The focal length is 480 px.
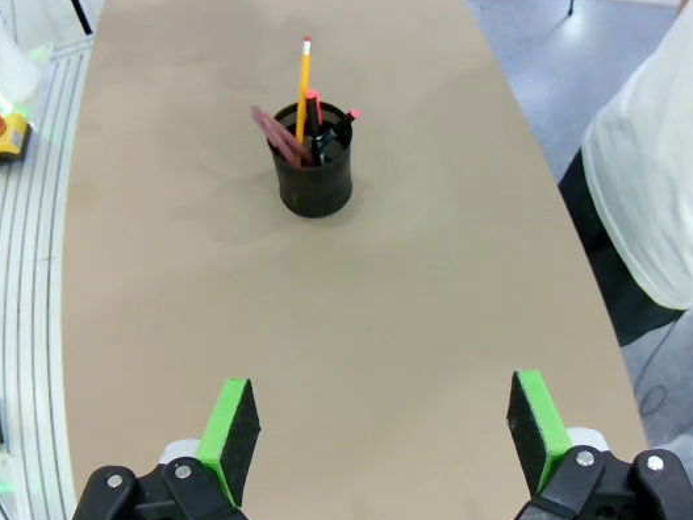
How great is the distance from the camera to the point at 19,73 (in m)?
0.726

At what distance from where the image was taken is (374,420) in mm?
437

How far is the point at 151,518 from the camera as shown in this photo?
88 mm

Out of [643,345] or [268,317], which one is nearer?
[268,317]

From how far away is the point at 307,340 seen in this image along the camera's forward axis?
18.46 inches

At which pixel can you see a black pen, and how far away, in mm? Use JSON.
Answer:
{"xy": [346, 123], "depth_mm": 439}

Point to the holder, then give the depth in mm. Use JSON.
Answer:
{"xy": [313, 173], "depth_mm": 444}

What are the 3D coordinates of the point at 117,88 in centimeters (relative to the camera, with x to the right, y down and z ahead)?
(-33.2, -24.3, 60.3)

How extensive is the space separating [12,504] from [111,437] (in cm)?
30.2

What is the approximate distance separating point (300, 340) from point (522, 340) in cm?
22.7

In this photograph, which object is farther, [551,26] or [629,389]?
[551,26]

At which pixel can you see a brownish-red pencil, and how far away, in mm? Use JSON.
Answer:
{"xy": [274, 134], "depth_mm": 441}

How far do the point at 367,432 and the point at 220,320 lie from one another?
18.5 cm

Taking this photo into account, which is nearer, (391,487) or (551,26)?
(391,487)

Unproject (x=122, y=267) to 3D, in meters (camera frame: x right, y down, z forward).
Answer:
(-0.252, 0.010, 0.498)

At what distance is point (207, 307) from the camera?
48.1cm

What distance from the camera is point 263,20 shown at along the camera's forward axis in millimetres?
650

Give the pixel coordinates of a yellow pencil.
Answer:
(304,87)

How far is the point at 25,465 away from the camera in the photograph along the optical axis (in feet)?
1.727

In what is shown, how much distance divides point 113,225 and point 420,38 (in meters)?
0.486

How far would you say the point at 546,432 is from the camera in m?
0.098
